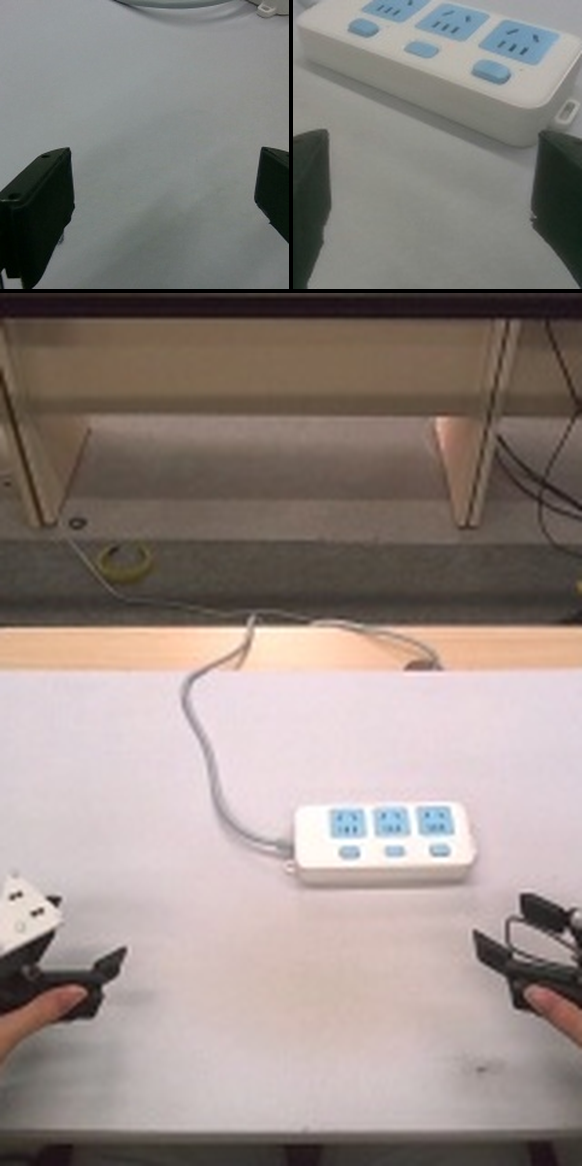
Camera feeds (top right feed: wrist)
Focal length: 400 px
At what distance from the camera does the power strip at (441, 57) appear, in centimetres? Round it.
around 21 cm
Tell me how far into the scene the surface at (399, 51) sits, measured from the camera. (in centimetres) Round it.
around 22 cm
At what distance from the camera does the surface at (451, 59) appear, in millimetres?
around 210 mm
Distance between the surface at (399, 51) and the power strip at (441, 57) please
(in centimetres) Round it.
around 2 cm
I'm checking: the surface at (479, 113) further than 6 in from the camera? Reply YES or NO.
YES
